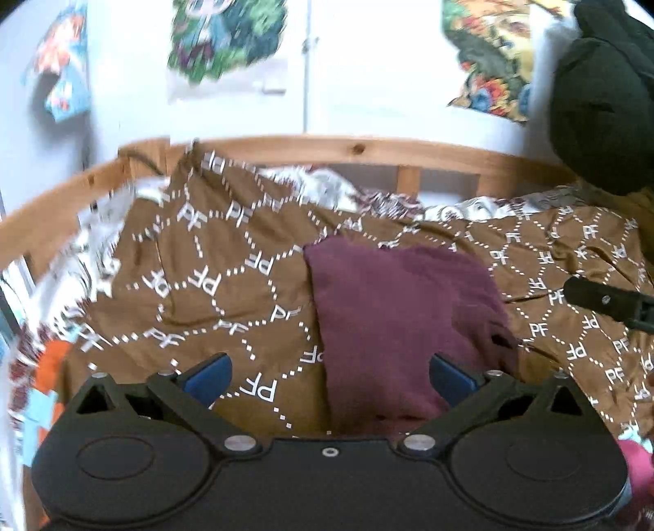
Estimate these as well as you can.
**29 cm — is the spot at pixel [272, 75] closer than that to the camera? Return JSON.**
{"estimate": false}

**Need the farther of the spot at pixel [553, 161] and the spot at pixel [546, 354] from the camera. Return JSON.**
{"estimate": "spot at pixel [553, 161]"}

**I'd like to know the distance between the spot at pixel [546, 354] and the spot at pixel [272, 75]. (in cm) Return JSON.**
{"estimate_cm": 66.8}

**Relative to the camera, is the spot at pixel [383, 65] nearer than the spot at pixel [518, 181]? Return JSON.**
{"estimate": true}

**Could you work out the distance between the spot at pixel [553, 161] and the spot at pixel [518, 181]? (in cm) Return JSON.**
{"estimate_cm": 16.9}

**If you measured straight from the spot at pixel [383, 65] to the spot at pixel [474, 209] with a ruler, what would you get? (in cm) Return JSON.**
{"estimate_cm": 35.6}

